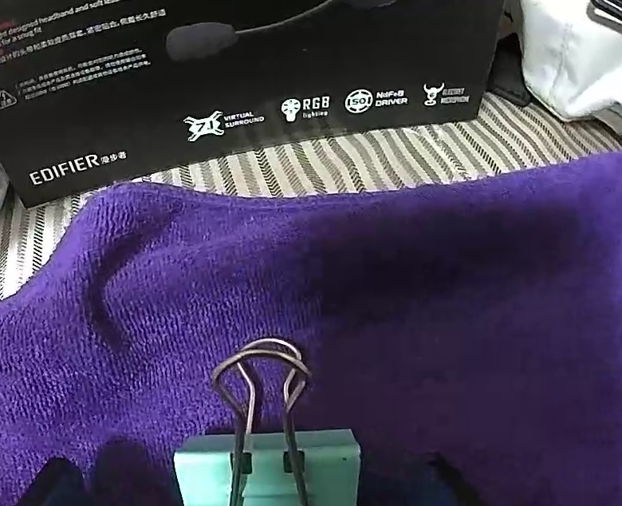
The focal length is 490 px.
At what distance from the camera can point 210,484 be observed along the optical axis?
9.4 cm

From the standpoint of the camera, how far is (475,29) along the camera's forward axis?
178mm

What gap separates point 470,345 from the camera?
136mm

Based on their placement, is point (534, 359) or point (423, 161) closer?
point (534, 359)

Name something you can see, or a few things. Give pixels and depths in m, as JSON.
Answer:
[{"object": "towel", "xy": [457, 291], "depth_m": 0.141}, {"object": "clip", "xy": [269, 487], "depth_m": 0.095}]

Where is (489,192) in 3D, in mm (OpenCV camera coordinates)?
(51, -18, 134)

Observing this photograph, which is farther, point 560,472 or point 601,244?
point 601,244

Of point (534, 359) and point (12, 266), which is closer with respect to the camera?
point (534, 359)

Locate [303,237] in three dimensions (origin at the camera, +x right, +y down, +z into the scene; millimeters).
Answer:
(-2, -4, 121)

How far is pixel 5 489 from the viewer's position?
0.318 ft

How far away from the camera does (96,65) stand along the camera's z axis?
14.4cm

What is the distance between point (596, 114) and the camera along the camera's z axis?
0.658 feet

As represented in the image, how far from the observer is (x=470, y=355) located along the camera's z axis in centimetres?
13.4

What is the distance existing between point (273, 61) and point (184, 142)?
4.6 cm

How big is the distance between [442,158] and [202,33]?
0.108m

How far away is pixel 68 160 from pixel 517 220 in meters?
0.156

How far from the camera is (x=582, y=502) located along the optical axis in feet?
0.351

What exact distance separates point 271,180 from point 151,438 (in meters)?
0.108
